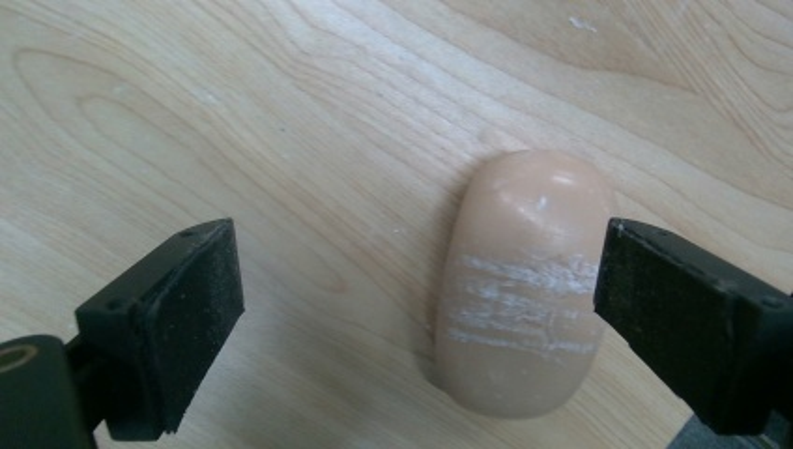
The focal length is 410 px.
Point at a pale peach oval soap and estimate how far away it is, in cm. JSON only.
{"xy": [519, 330], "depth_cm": 12.9}
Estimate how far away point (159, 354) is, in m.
0.063
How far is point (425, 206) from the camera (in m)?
0.144
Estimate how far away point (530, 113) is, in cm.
14.4
